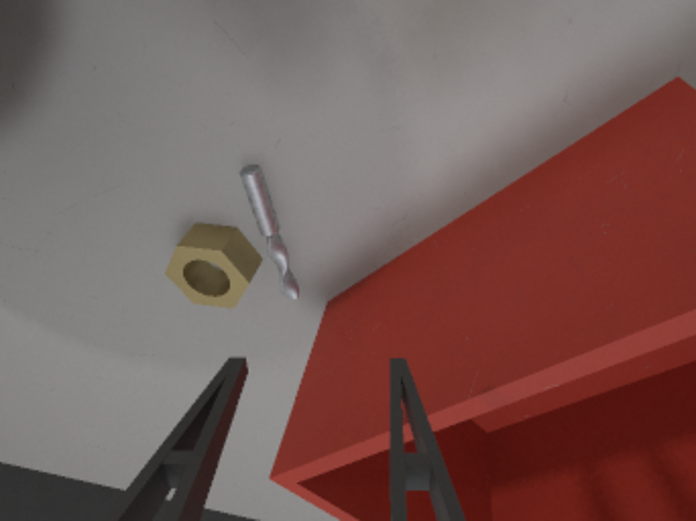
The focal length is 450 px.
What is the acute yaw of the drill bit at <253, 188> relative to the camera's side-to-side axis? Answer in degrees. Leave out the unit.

80

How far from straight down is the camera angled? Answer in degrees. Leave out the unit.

40

